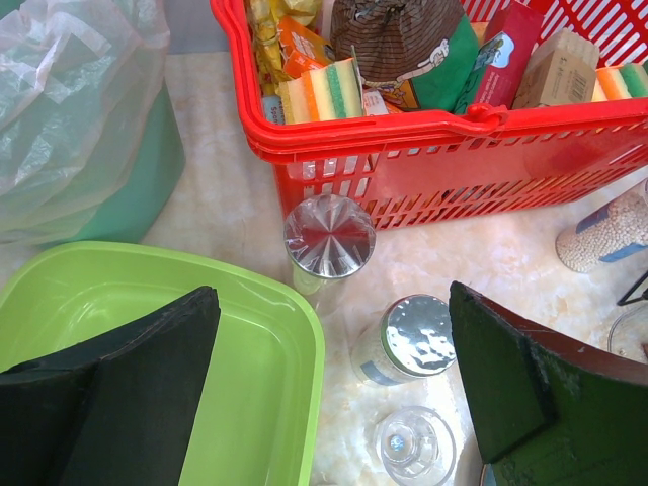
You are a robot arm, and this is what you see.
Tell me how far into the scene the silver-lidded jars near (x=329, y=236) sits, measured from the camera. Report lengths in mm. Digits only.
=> 294
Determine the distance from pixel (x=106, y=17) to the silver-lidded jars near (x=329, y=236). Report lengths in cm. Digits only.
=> 18.9
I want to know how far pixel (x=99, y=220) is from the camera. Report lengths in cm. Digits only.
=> 33.2
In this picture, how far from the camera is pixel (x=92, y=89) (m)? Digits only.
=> 0.220
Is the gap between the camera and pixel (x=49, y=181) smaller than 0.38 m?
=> yep
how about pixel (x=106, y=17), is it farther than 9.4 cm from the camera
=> yep
